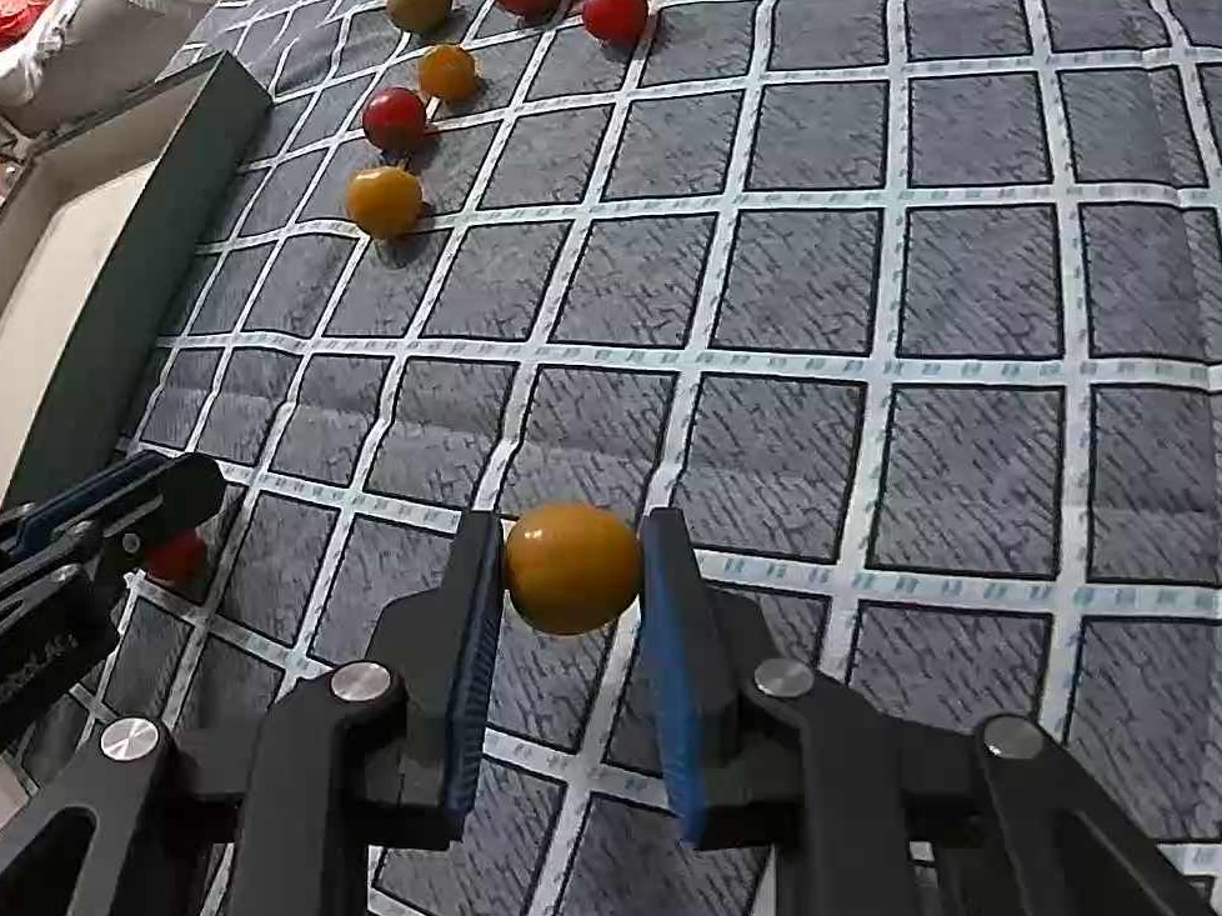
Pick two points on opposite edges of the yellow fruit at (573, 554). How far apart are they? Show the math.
True span ~ 2.0 cm
Opposite edges: (573, 502), (573, 634)
Span in the image = 634 - 502 = 132 px
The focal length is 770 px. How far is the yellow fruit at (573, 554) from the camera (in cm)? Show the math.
Depth = focal length * true span / span in the image = 770 * 2.0 / 132 = 11.7 cm
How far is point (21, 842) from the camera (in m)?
0.046
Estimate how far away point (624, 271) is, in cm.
18.1
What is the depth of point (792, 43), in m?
0.196
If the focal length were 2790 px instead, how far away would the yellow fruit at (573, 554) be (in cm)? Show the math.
Depth = focal length * true span / span in the image = 2790 * 2.0 / 132 = 42.3 cm
